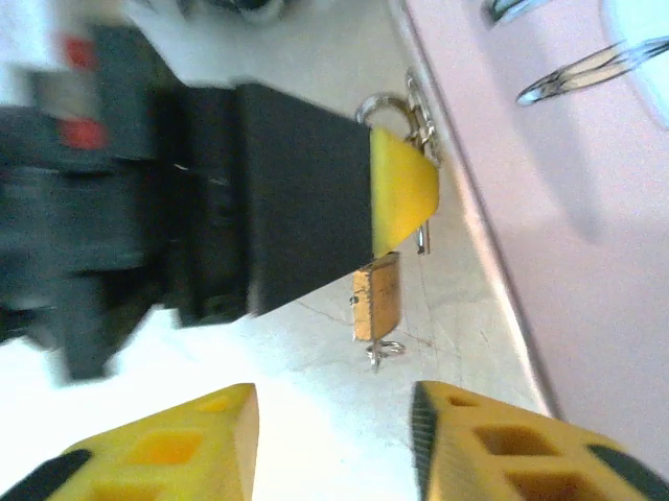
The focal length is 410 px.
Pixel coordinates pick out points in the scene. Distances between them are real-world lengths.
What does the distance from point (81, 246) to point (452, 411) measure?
0.244 ft

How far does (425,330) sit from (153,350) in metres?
0.15

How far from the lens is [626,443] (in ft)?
0.51

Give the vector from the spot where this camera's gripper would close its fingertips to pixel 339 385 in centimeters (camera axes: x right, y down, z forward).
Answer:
(0.3, 2.9, 10.2)

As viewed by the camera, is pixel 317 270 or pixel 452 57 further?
pixel 452 57

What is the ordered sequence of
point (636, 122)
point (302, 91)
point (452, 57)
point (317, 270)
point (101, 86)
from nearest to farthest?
1. point (101, 86)
2. point (317, 270)
3. point (636, 122)
4. point (452, 57)
5. point (302, 91)

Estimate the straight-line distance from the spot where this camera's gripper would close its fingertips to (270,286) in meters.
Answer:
0.03

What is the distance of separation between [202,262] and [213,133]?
0.108 feet

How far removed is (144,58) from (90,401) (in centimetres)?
24.1

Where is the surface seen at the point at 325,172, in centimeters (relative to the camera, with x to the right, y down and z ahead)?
(-0.1, -2.0, 10.4)

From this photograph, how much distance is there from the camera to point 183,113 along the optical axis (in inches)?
3.99

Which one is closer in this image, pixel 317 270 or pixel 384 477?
pixel 317 270

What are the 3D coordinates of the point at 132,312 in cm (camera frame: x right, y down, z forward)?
(-4.4, 1.3, 9.0)

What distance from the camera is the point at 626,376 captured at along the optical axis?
0.514 feet

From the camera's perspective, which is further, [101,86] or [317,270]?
[317,270]

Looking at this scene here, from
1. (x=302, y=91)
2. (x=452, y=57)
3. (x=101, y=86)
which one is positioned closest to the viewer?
(x=101, y=86)

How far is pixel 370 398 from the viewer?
7.47 inches

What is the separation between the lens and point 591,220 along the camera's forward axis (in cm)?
16.3

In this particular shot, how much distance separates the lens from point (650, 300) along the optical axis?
6.12 inches

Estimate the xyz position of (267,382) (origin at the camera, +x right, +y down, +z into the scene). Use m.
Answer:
(-0.032, 0.066, 0.208)

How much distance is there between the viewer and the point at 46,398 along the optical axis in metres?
0.26

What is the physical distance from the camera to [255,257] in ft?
0.34

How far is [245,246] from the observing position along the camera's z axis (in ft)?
0.35

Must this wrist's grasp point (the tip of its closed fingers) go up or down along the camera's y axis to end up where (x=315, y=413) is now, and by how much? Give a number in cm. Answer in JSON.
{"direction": "down", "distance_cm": 4.4}

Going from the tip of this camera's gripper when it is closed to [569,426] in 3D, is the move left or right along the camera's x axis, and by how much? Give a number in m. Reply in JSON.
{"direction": "right", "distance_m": 0.039}

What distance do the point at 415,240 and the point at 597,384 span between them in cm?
9.1

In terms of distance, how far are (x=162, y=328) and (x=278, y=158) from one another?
0.554 ft
